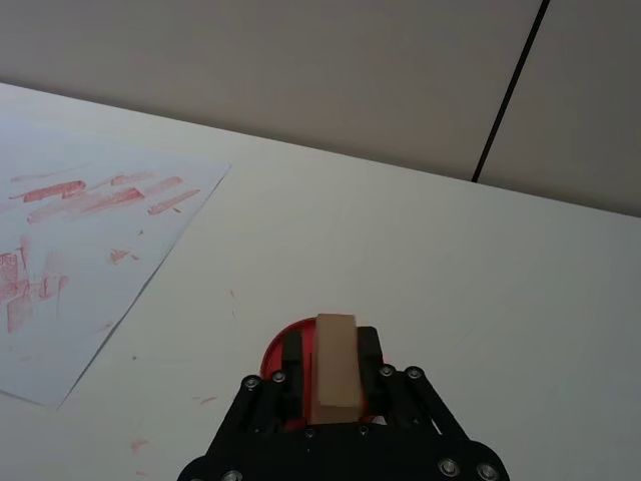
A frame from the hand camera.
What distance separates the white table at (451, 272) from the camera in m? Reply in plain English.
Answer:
That's 0.259 m.
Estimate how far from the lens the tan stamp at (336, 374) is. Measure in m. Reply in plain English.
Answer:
The depth is 0.152 m.
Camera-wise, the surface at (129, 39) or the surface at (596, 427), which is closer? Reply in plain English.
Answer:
The surface at (596, 427) is nearer the lens.
